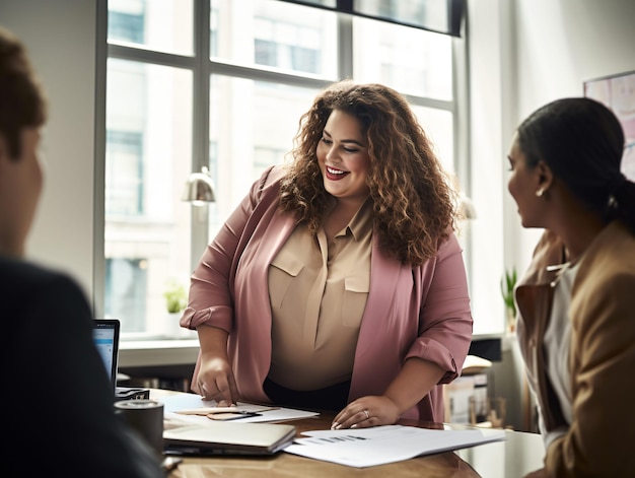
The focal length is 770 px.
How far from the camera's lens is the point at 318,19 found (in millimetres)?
6098

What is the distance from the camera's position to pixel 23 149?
0.62 metres

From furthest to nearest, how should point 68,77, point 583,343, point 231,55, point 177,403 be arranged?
1. point 231,55
2. point 68,77
3. point 177,403
4. point 583,343

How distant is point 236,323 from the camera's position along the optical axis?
6.53ft

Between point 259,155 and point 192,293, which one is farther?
point 259,155

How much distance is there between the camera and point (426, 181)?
79.5 inches

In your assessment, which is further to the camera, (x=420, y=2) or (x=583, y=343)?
(x=420, y=2)

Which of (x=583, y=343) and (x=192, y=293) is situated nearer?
(x=583, y=343)

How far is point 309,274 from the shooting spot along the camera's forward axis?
192 centimetres

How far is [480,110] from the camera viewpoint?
21.6ft

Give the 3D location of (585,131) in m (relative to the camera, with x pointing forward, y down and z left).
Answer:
(1.02, -0.14, -0.36)

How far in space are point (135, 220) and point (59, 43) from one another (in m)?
1.26

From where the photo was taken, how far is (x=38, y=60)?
4.41 m

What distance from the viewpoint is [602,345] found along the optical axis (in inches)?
36.1

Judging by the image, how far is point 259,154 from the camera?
223 inches

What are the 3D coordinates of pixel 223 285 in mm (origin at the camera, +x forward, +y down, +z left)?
(2049, 124, 249)

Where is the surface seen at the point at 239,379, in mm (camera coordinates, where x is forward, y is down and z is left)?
(1953, 354, 196)

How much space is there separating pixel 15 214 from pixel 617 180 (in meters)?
0.77

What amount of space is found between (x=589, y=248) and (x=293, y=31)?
521 cm

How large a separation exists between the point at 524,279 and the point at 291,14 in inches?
203

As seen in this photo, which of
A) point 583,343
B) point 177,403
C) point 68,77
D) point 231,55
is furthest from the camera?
point 231,55

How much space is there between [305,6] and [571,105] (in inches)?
204

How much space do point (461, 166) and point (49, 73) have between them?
359 centimetres
